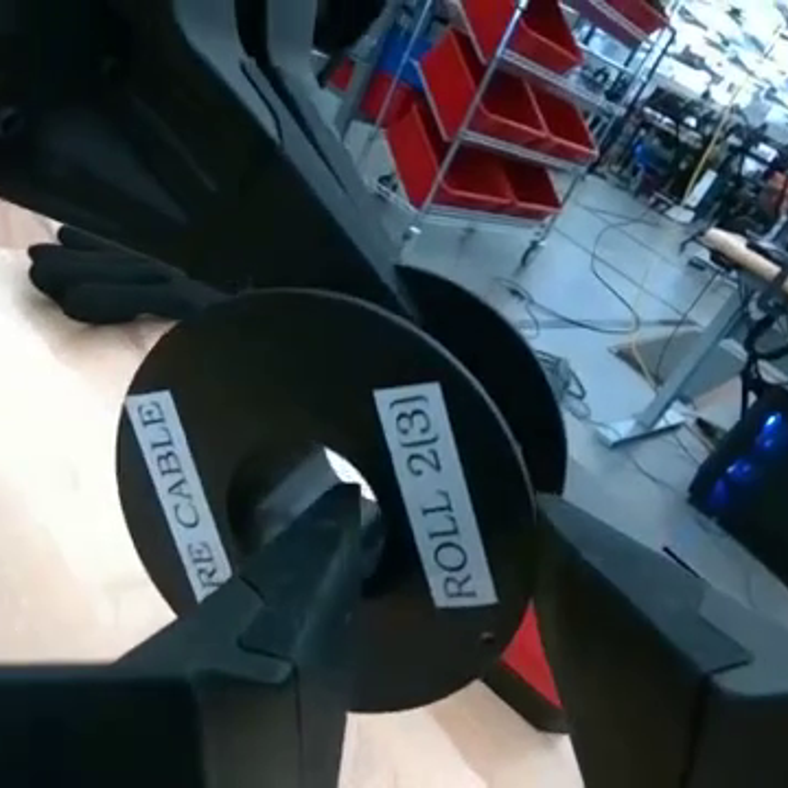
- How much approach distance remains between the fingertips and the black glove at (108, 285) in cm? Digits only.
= 26.9
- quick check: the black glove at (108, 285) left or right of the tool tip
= left
